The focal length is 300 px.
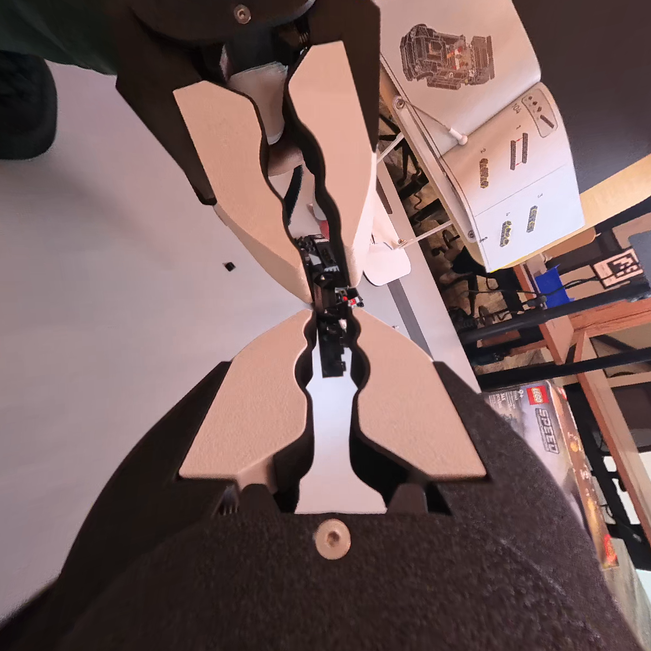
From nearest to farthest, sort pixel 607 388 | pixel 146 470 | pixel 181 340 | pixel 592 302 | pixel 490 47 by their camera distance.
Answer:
pixel 146 470 < pixel 181 340 < pixel 490 47 < pixel 592 302 < pixel 607 388

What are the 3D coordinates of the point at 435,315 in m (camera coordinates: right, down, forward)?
(0.232, -0.020, 0.615)

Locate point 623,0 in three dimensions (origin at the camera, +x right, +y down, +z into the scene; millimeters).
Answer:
(300, -327, 298)

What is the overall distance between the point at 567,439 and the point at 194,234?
605 millimetres

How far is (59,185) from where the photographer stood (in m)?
0.243

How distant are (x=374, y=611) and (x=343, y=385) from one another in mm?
337

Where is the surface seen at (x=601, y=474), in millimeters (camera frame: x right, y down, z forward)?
(1556, 839, 1603)

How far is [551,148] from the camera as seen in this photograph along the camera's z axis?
0.344m

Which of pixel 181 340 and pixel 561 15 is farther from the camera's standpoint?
pixel 561 15

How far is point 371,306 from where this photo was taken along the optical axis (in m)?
0.474

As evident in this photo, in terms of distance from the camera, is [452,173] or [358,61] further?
[452,173]

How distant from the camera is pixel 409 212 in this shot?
246.9cm

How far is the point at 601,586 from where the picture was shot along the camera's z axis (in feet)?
0.148

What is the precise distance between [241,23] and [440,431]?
0.150 m

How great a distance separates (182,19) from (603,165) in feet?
1.521

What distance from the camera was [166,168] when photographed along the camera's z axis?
12.22 inches

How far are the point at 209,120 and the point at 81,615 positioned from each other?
14.0cm

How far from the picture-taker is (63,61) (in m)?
0.196

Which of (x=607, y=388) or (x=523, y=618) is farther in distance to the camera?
(x=607, y=388)

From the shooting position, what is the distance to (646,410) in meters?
1.899

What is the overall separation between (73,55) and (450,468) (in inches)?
11.10

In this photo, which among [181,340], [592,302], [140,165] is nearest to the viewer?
[181,340]

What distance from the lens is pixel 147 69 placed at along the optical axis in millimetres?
110
